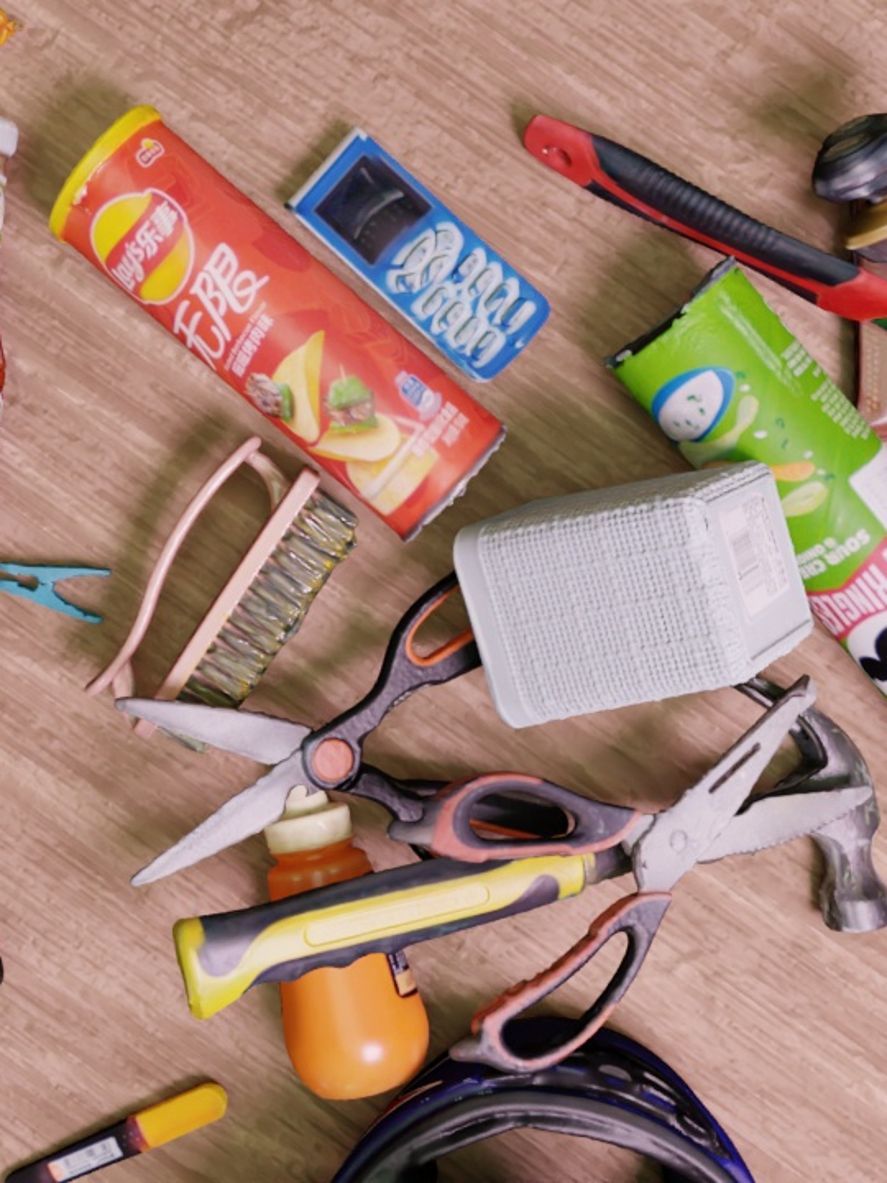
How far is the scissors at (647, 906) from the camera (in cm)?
64.1
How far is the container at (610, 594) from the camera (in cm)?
63.1
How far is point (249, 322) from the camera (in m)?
0.63
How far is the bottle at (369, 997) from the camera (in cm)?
69.8
